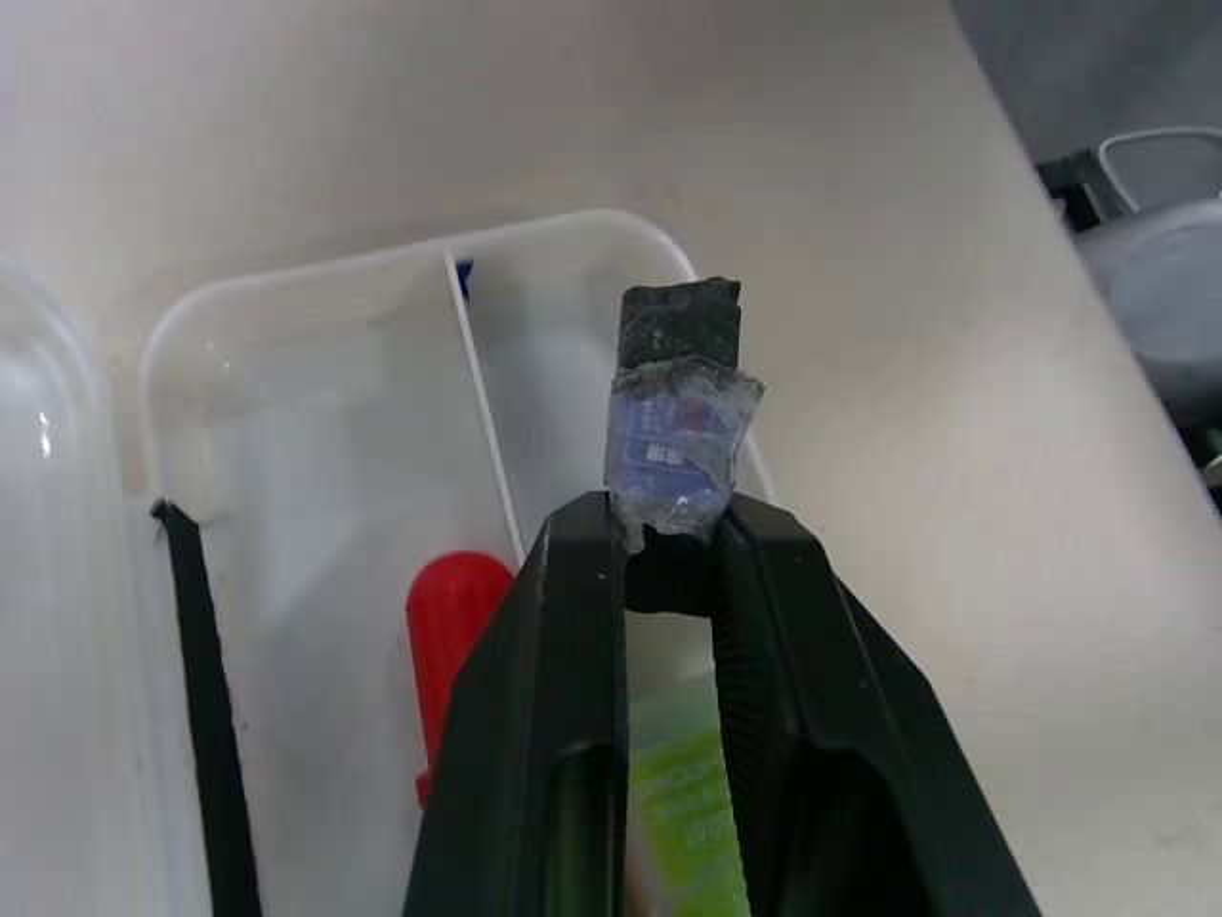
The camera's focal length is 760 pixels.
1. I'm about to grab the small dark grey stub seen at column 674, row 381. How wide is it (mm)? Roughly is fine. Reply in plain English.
18 mm, roughly.
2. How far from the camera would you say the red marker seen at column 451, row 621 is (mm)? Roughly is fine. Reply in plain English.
Estimated at 105 mm.
